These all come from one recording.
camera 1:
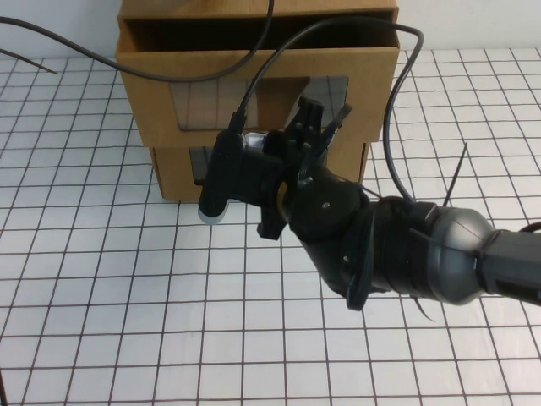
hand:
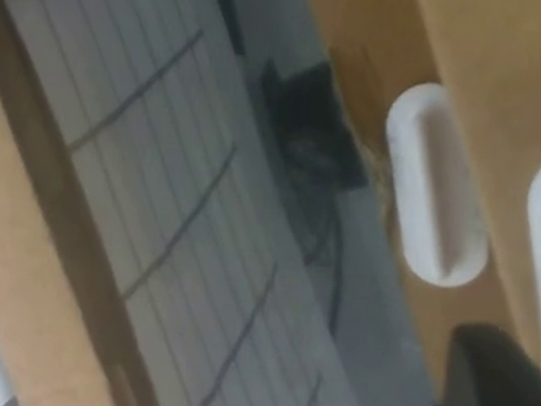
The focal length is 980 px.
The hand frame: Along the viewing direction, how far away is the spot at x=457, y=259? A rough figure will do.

20 cm

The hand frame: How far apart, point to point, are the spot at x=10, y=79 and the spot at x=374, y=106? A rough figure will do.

9 cm

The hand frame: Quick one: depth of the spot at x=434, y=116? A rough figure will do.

19 cm

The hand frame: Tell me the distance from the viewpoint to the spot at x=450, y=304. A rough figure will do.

20 cm

